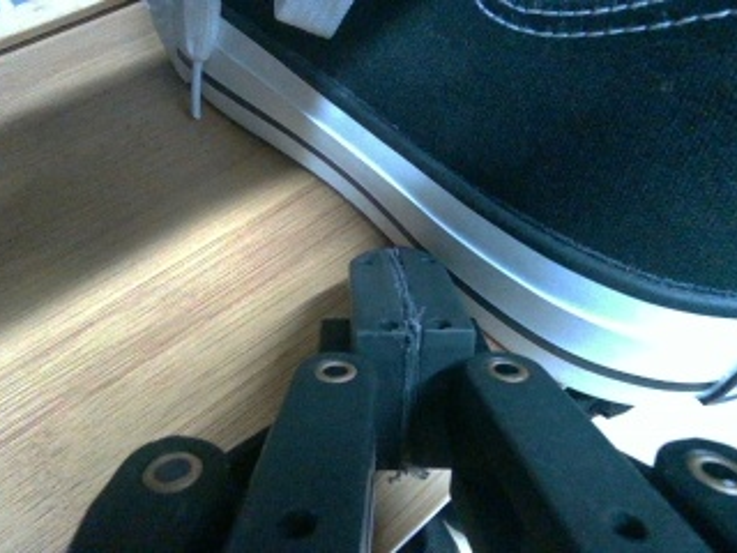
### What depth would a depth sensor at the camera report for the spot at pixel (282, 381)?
Maybe 4.2 inches.

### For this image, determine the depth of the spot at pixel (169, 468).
It's about 2.2 inches away.

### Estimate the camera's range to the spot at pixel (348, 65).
Roughly 4.5 inches.

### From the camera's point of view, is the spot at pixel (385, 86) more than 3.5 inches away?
Yes.

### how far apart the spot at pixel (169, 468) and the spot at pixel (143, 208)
They're about 3.7 inches apart.

